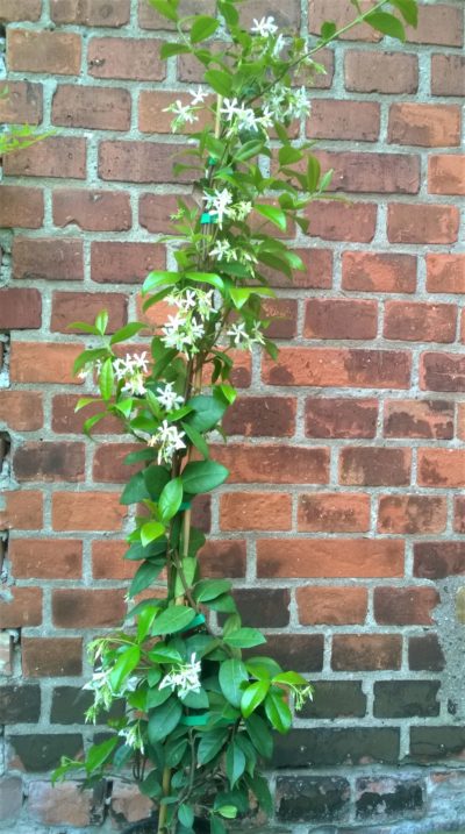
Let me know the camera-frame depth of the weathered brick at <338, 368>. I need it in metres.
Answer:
I'd estimate 2.02 m.
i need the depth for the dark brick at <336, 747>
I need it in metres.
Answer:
The dark brick at <336, 747> sits about 2.04 m away.
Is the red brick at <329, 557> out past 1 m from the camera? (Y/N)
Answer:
Y
